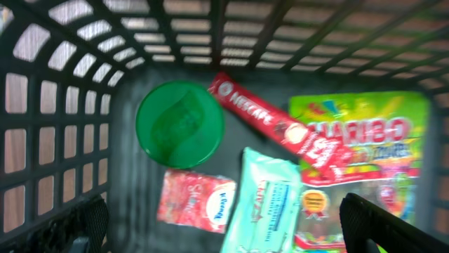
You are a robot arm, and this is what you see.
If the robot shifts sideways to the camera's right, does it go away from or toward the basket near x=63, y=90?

away from

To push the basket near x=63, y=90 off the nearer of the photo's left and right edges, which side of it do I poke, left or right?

right

